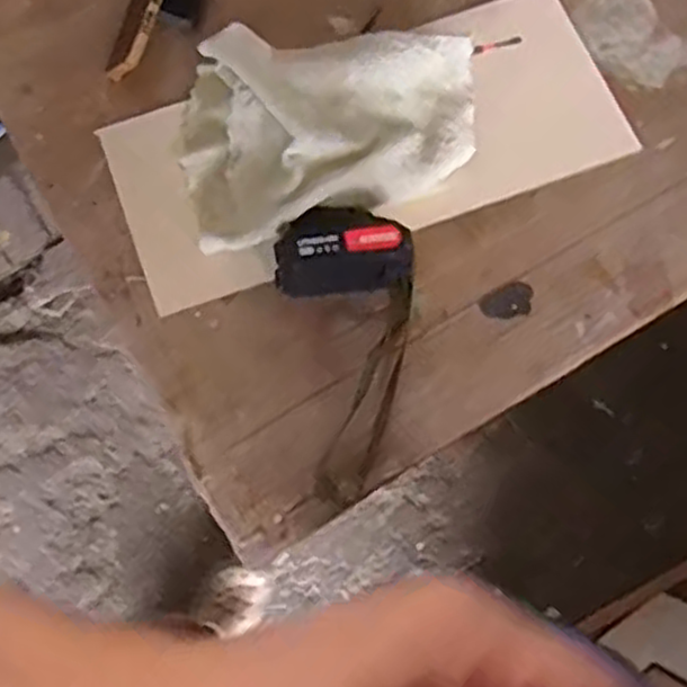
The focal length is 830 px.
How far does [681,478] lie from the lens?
1404mm

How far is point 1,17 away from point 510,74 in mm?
480

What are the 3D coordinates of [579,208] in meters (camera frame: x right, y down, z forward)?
(0.204, -0.117, 0.726)

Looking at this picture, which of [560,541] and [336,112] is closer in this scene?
[336,112]

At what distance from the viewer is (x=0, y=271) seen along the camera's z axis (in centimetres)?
148.7

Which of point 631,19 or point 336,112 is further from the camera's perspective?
point 631,19

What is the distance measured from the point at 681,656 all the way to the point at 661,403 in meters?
0.382

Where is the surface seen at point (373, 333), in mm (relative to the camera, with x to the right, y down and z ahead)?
(24, -8, 674)

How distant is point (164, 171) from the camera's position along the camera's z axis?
718 mm

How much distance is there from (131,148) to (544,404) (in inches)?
37.65

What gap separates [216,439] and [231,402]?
0.103 feet

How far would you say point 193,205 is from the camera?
707 mm

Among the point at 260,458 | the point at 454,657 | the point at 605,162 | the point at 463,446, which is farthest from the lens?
the point at 463,446

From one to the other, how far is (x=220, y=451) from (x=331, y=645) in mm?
446

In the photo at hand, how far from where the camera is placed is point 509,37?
747 mm

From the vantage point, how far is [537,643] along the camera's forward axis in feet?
0.695

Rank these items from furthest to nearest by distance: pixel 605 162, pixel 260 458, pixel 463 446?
pixel 463 446 → pixel 605 162 → pixel 260 458

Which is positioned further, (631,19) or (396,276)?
(631,19)

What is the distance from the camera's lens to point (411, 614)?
0.216m

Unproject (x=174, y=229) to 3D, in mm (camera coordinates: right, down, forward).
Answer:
(-150, -101, 715)

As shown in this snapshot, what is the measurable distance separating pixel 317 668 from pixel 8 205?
1.456 meters

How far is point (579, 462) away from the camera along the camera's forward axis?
1.460 m

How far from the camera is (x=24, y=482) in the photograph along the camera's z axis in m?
1.393
